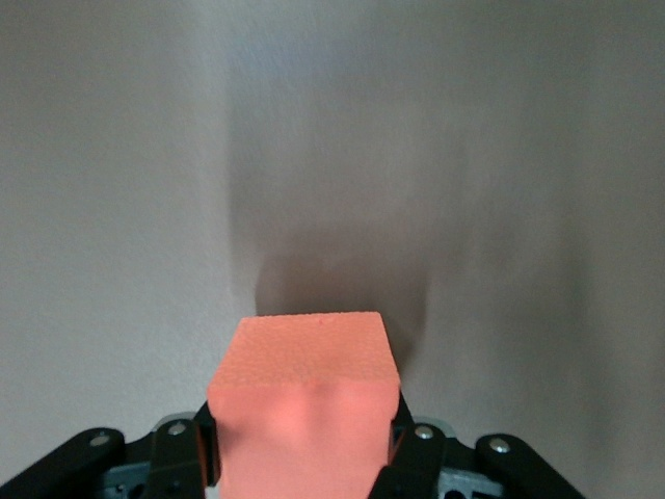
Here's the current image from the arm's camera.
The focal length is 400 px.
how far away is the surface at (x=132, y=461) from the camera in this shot 10.7 cm
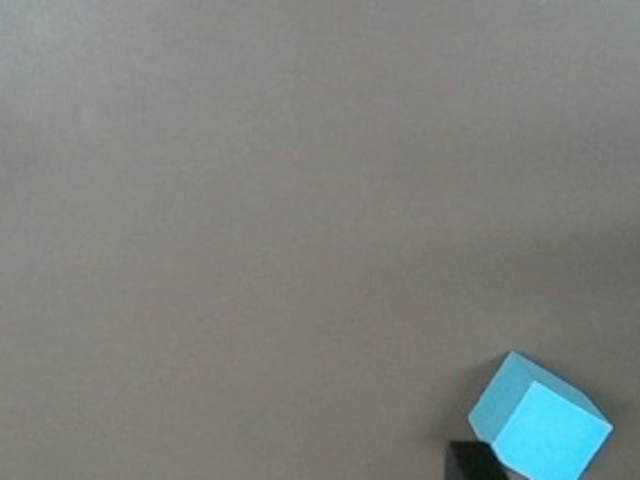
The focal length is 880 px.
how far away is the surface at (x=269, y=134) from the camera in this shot 60.4 cm
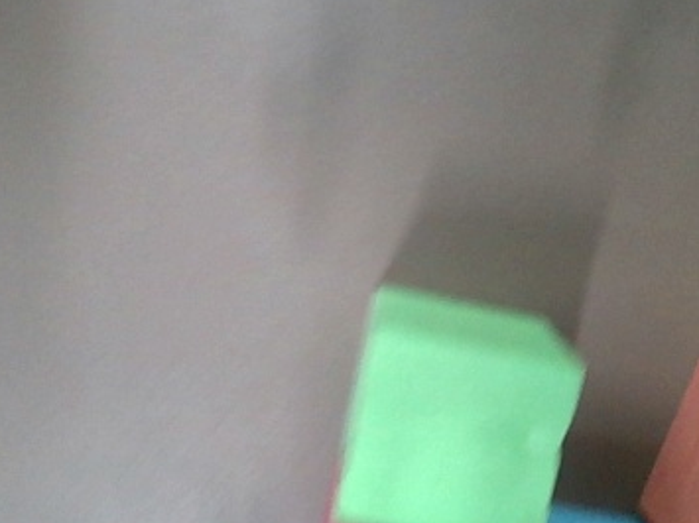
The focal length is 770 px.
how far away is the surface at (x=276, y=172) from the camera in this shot 26.0 cm
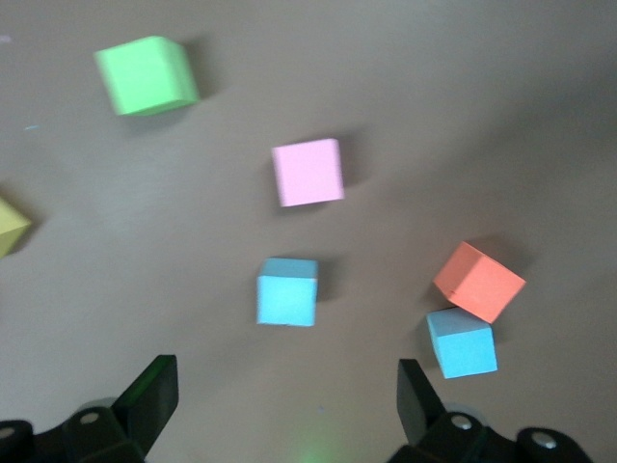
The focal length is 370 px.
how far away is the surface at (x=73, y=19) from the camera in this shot 39.4 cm
